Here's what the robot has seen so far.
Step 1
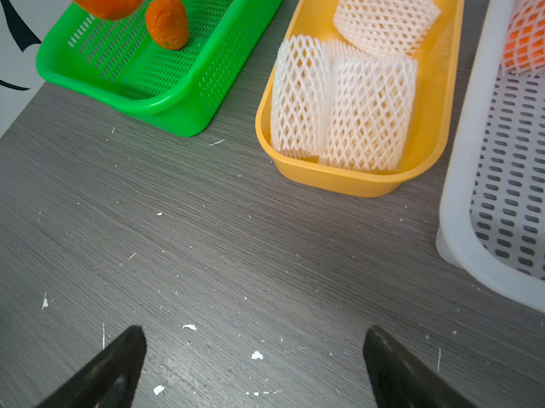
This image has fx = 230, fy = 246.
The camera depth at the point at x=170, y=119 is 26.1 cm.
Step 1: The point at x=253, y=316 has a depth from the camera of 23.0 cm.
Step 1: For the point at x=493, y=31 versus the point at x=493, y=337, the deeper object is the point at x=493, y=337.
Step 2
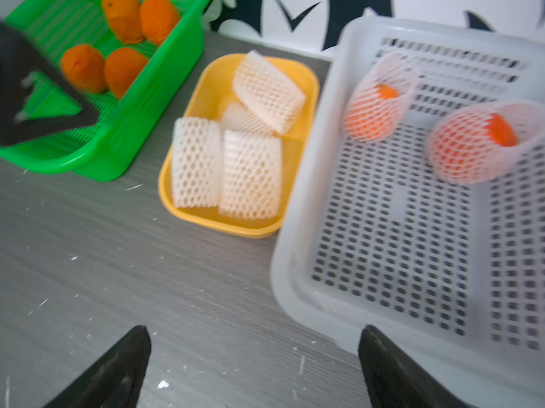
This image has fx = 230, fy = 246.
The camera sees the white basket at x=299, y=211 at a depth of 20.4 cm.
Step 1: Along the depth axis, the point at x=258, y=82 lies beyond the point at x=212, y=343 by 10.7 cm.
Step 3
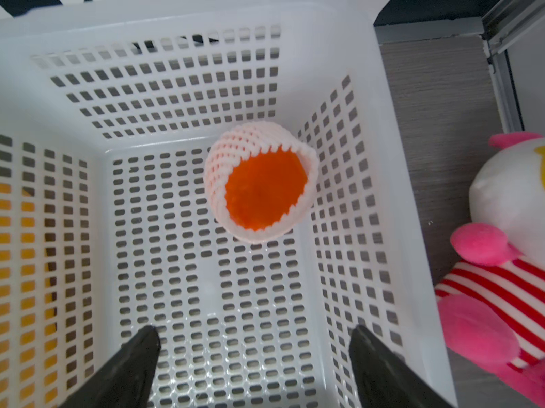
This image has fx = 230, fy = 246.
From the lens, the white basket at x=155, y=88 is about 17.4 cm away.
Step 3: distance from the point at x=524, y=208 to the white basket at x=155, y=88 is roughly 28.9 cm
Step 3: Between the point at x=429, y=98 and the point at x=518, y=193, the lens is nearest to the point at x=518, y=193.
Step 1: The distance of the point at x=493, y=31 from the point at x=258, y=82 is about 24.6 cm.
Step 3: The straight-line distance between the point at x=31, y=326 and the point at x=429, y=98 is 38.9 cm.
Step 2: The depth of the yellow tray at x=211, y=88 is 33.5 cm.
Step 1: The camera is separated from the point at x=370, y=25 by 26.0 cm.
